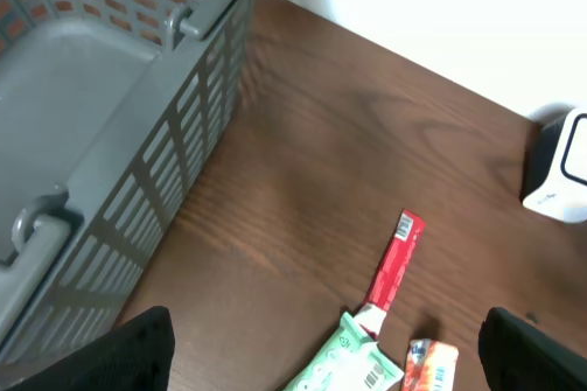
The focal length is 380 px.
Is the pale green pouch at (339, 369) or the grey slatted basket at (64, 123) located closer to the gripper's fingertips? The pale green pouch.
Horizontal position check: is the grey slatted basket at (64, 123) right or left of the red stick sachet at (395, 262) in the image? Left.
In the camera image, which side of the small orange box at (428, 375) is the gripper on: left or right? Left.
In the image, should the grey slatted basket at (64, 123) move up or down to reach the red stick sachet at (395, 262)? Down.
